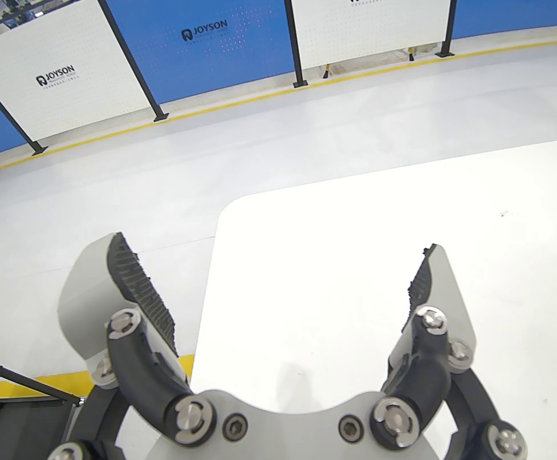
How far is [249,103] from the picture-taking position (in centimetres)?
257.3

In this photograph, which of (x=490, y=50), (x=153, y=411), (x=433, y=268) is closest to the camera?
(x=153, y=411)

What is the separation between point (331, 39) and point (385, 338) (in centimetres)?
285.8

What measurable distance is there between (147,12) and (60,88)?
1092 mm

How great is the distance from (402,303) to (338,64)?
2951 mm

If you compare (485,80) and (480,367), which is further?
(485,80)

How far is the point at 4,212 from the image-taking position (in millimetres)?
2083

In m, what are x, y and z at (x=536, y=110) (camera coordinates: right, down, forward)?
(1.701, -0.795, 1.641)

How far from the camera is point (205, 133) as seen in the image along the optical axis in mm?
2295

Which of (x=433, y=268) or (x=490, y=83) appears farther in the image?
(x=490, y=83)

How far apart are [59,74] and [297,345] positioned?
3.282m

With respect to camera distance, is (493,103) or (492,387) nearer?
(492,387)

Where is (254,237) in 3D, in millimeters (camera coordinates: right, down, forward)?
(-33, 11, 385)

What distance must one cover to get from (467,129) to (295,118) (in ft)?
3.956

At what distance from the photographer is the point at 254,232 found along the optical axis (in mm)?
393

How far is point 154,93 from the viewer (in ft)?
8.603

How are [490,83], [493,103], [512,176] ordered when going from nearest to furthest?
[512,176] < [493,103] < [490,83]

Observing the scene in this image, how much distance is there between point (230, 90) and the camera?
2.721 meters

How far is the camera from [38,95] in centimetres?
250.4

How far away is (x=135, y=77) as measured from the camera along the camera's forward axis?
2508 millimetres

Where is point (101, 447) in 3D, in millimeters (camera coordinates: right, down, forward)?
(-47, 57, 68)

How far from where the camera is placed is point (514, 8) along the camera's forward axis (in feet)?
7.539

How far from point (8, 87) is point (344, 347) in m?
3.620
